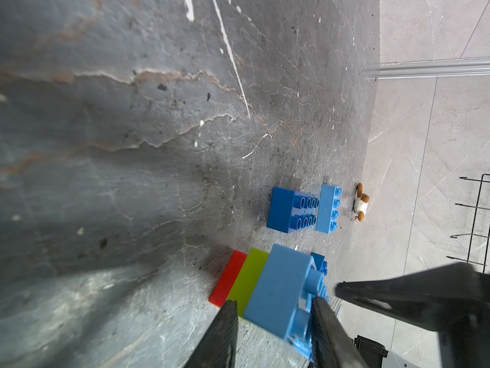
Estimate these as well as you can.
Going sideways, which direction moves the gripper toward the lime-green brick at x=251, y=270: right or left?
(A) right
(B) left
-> B
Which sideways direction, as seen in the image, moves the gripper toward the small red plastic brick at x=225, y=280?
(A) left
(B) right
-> A
